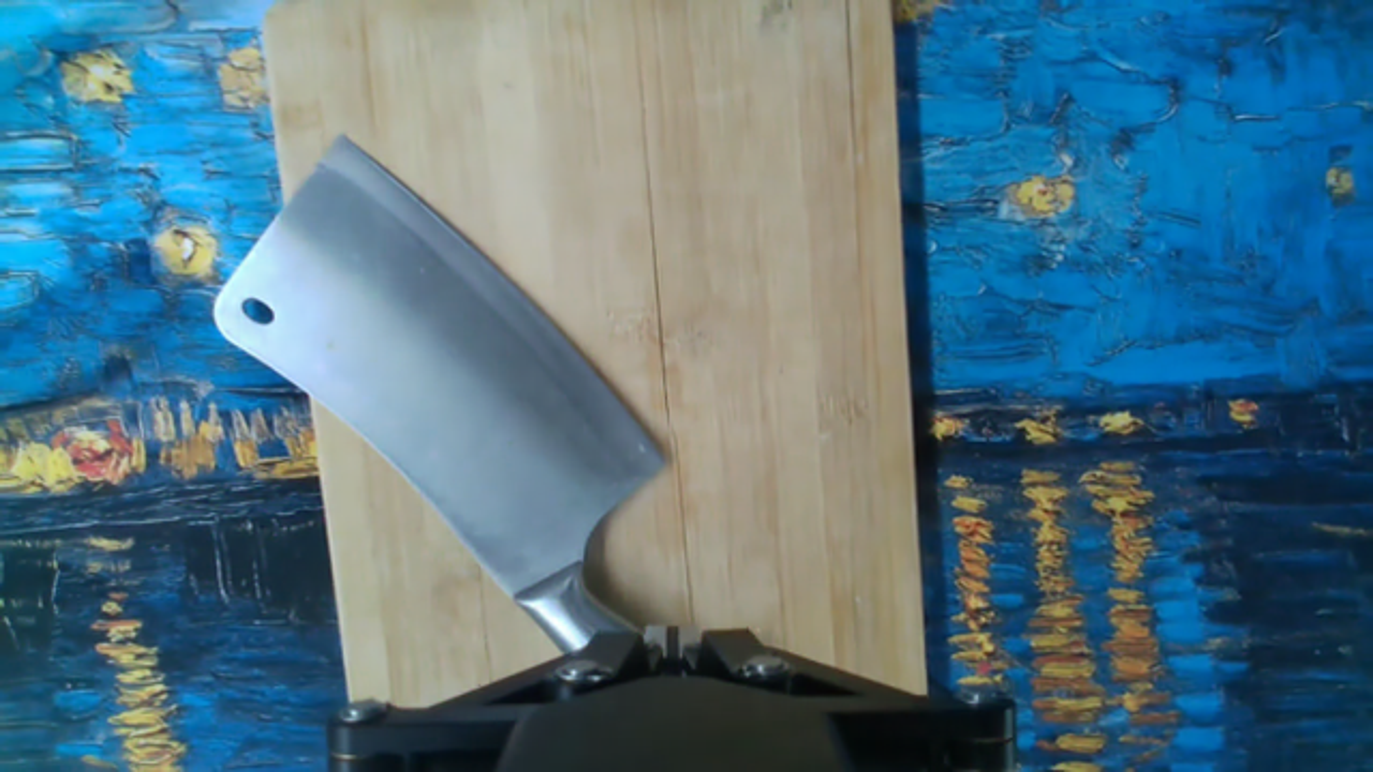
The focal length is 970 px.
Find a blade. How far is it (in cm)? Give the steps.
Position in the image: (408, 335)
Endpoints: (276, 224), (600, 517)
Size in the image = sqrt((600 - 276)**2 + (517 - 224)**2) = 437 px
Actual size ~ 16.5 cm
Distance from the camera = focal length * actual size / size in the image = 970 * 16.5 / 437 = 36.6 cm
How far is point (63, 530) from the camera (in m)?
0.392
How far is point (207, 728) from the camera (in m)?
0.405
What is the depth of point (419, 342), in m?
0.372
